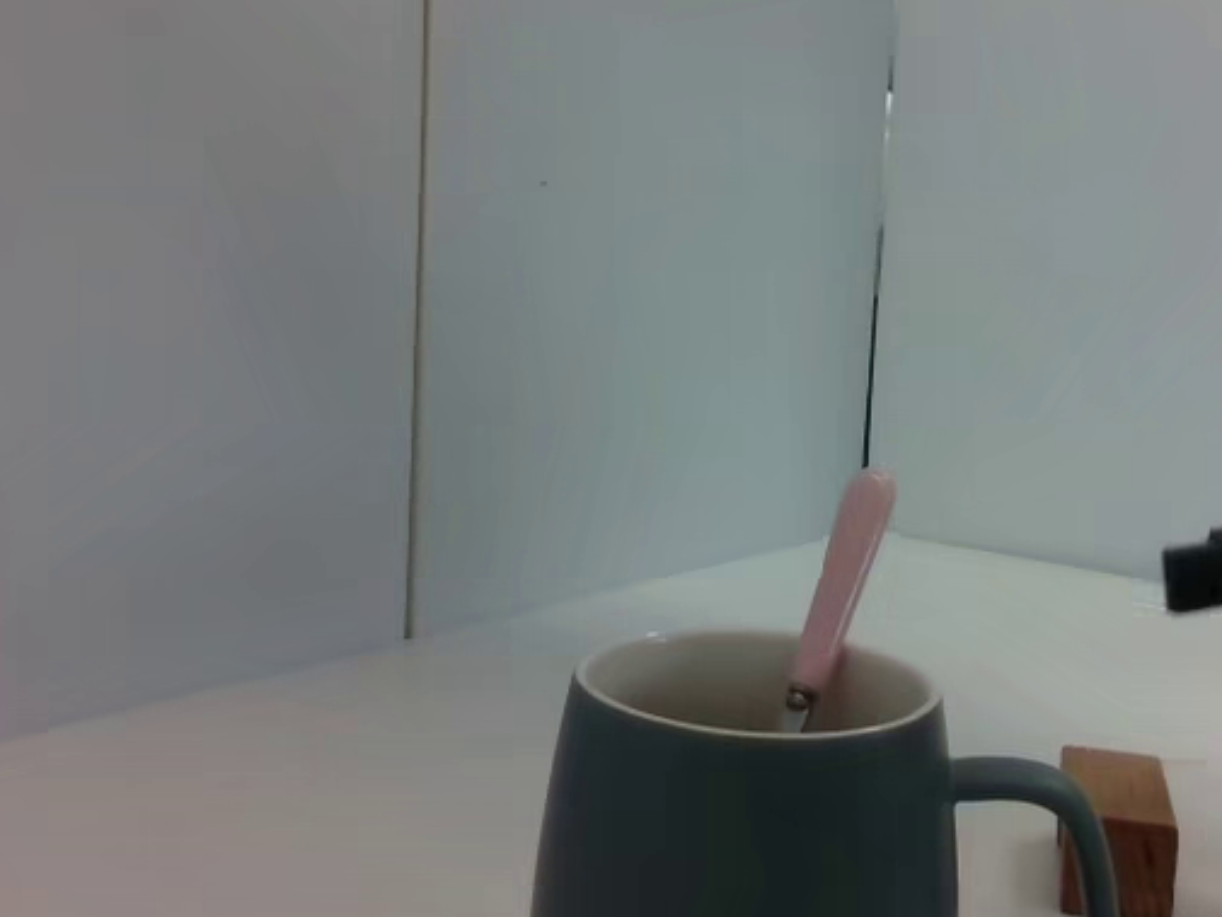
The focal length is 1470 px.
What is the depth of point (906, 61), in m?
1.04
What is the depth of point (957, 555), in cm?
98.9
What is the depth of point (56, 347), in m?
0.54
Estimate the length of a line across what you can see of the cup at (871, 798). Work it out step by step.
Physical size ≈ 11.0 cm
Opposite edges: (550, 798), (1082, 798)
Size in pixels = 1082 − 550 = 532 px
